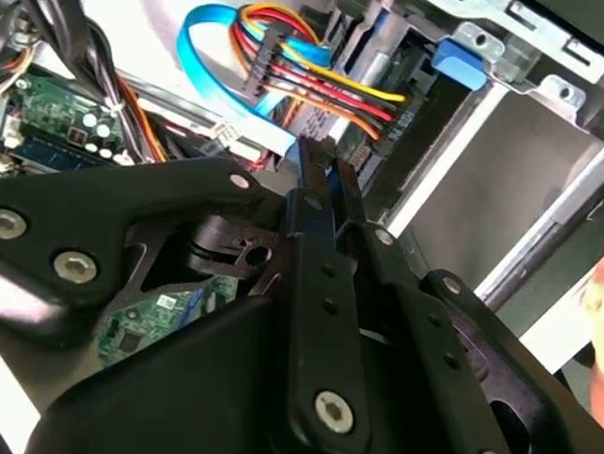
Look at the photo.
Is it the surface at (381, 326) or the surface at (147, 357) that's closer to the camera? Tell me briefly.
Pretty sure it's the surface at (147, 357).
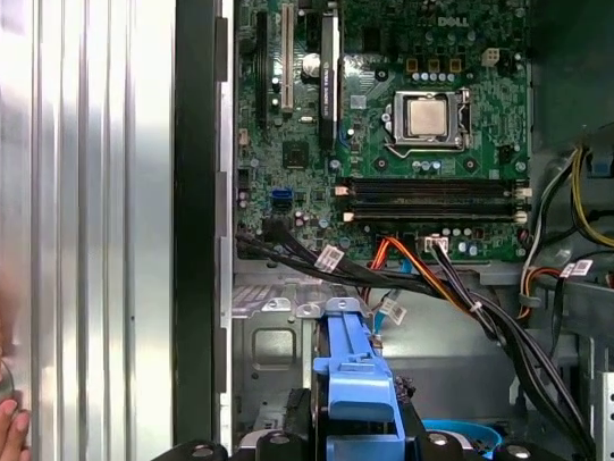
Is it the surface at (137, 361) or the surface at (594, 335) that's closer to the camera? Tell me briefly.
Pretty sure it's the surface at (594, 335).
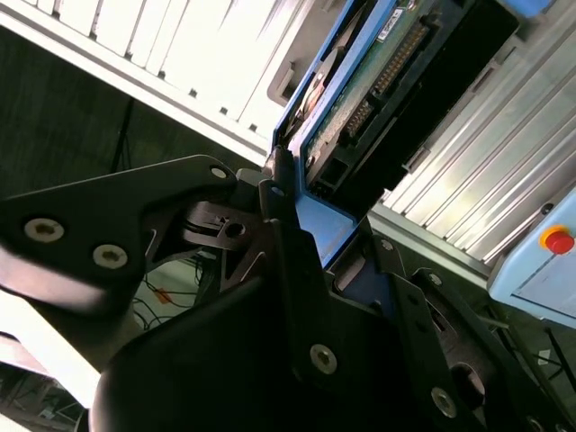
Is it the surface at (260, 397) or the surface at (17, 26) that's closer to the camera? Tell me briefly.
Pretty sure it's the surface at (260, 397).
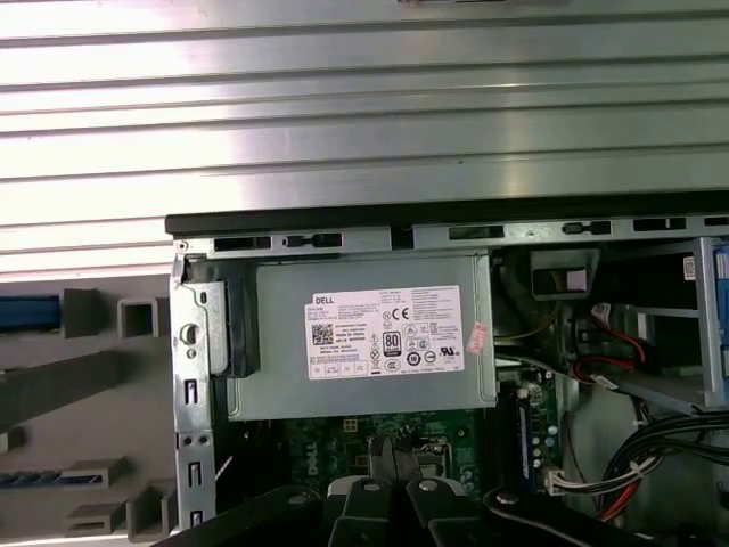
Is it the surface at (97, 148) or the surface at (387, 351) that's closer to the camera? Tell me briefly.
Pretty sure it's the surface at (387, 351).
